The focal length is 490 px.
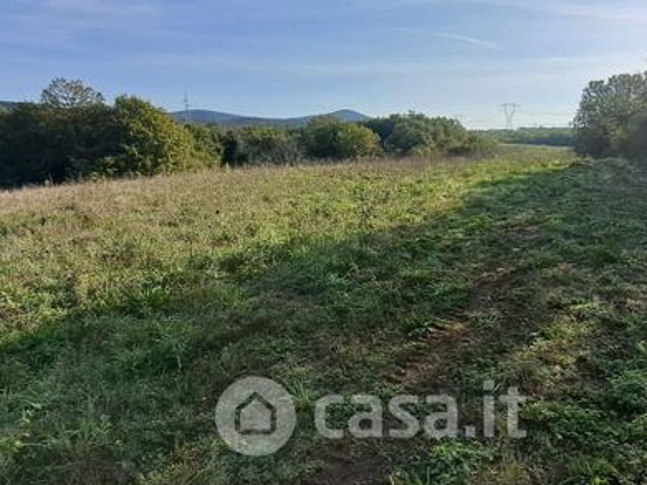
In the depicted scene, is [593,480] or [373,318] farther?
[373,318]

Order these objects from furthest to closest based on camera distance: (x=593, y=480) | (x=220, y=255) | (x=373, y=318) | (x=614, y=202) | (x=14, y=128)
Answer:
(x=14, y=128) → (x=614, y=202) → (x=220, y=255) → (x=373, y=318) → (x=593, y=480)

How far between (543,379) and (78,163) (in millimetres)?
37828

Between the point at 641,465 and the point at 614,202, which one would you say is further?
the point at 614,202

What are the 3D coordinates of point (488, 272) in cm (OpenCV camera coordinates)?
(196, 34, 561)

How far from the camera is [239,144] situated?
49.0 m

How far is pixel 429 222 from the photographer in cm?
826

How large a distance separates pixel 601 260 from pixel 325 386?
4.06m

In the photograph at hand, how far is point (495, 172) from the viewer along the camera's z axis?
15.9 meters

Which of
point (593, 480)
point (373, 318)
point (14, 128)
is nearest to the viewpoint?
point (593, 480)

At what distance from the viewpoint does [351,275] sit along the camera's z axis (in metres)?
5.73

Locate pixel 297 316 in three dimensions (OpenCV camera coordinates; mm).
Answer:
(-225, 680, 4648)

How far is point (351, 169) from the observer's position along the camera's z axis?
1693cm

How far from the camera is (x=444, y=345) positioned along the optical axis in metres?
3.96

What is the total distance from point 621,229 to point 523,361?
484cm

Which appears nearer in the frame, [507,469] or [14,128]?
[507,469]

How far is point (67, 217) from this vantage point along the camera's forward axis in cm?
938

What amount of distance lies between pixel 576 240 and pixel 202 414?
5.56 metres

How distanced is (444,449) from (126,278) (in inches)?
171

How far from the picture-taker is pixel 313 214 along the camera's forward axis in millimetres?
9264

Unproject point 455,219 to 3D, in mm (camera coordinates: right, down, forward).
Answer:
(2379, -424, 8499)

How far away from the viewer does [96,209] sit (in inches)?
399

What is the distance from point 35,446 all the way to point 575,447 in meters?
3.04
